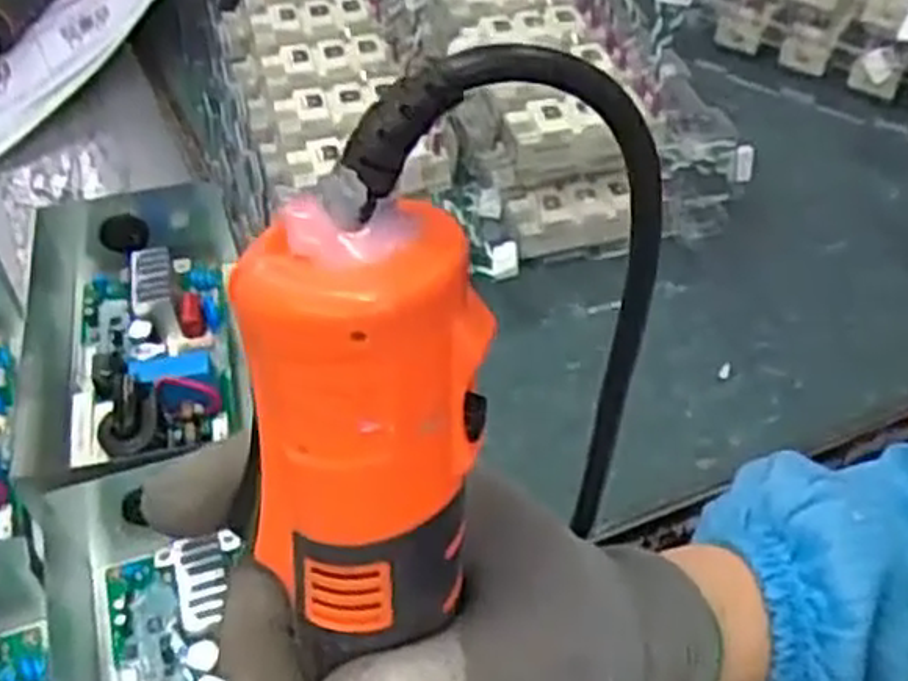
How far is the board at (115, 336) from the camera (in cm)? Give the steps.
Edge pixels: (128, 192), (128, 470)
Physical size ~ 15.4 cm
Size in pixels = 470 - 192 = 278 px
Focal length ~ 1070 px
Depth = focal length * physical size / size in pixels = 1070 * 15.4 / 278 = 59.3 cm
